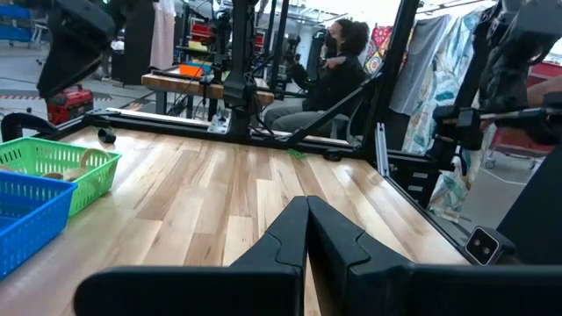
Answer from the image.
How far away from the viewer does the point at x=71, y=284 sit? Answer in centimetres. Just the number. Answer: 27.3
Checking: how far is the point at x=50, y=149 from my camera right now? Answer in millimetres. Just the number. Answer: 431
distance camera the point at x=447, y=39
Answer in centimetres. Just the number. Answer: 286.2
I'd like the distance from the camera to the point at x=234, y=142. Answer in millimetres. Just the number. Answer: 759
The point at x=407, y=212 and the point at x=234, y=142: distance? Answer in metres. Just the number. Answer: 0.451
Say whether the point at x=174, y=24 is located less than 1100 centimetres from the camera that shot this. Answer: yes
